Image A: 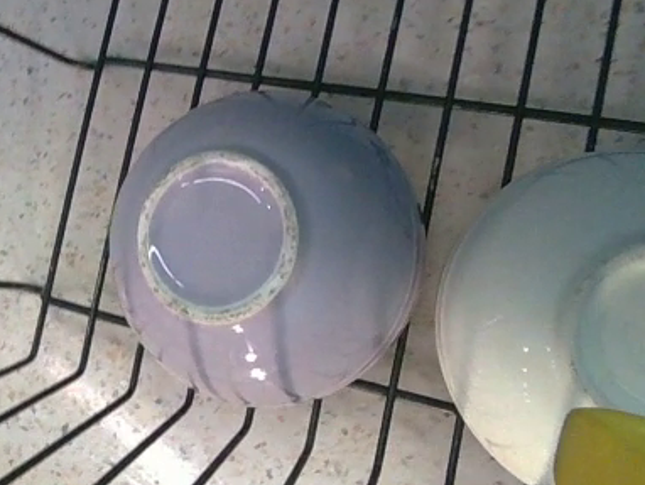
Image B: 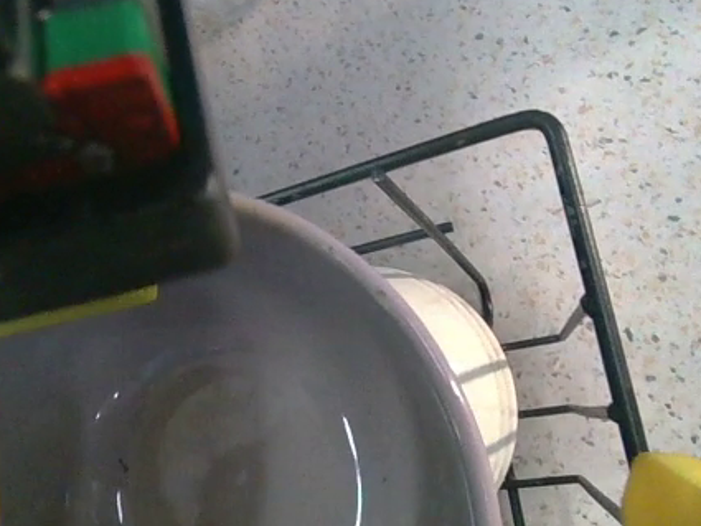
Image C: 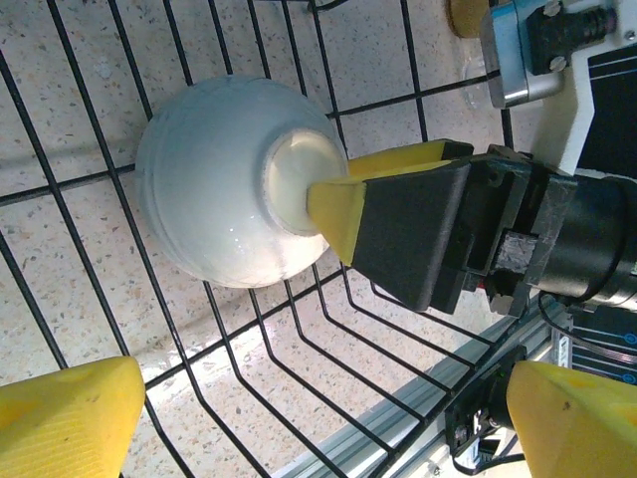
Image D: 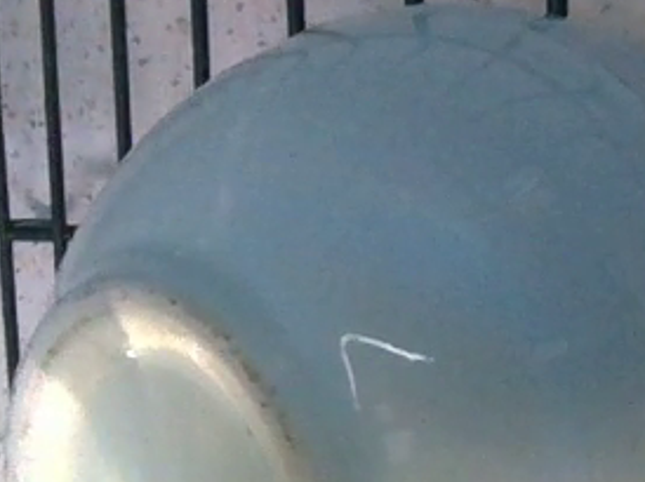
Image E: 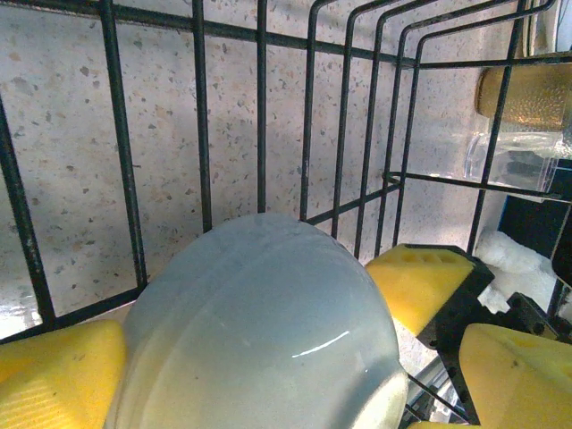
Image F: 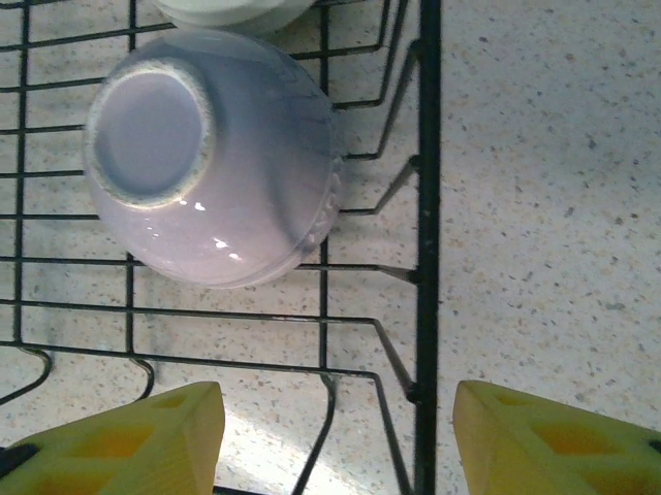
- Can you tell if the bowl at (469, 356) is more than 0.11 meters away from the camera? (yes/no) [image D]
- no
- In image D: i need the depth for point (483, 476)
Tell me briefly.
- Close to 0.078 meters.
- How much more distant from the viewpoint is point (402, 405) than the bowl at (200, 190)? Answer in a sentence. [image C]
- I'd say 0.049 meters.
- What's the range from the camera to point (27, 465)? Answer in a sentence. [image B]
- I'd estimate 0.135 meters.
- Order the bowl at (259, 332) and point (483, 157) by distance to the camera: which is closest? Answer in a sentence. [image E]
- The nearer one is the bowl at (259, 332).
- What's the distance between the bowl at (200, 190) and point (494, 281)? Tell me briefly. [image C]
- ~0.129 meters
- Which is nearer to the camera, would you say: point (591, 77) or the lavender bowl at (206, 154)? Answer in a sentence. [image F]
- That's the lavender bowl at (206, 154).
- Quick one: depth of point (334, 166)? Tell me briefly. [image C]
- Maybe 0.185 meters.
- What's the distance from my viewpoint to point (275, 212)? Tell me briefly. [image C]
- About 0.168 meters from the camera.
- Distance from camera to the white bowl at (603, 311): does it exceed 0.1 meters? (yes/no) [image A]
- yes
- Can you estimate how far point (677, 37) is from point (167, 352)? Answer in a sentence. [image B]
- I'd say 0.239 meters.
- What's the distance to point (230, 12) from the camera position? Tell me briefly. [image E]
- About 0.135 meters from the camera.
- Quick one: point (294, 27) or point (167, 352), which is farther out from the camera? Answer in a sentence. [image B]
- Point (294, 27) is the more distant one.
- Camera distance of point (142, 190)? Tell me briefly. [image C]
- 0.178 meters.
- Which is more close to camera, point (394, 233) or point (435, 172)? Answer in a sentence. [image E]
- The nearer one is point (394, 233).
